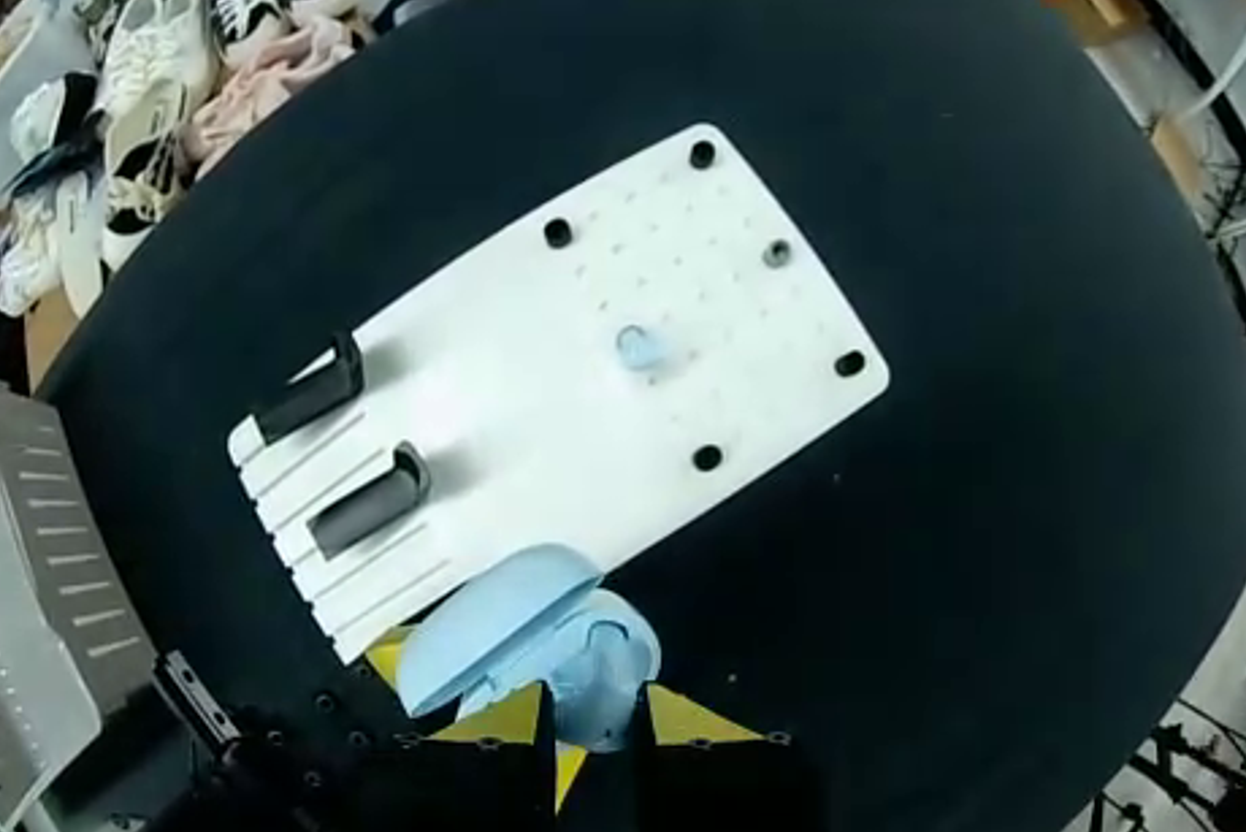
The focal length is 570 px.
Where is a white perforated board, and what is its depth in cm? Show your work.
Pixel: (545, 440)
Edges: (456, 262), (638, 547)
Size in pixels = sqrt((638 - 456)^2 + (547 - 262)^2) = 338 px
Actual size: about 15.6 cm
Depth = focal length * actual size / size in pixels = 570 * 15.6 / 338 = 26.3 cm
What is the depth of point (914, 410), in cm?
24.9
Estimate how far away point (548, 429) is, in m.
0.249
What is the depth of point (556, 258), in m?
0.248
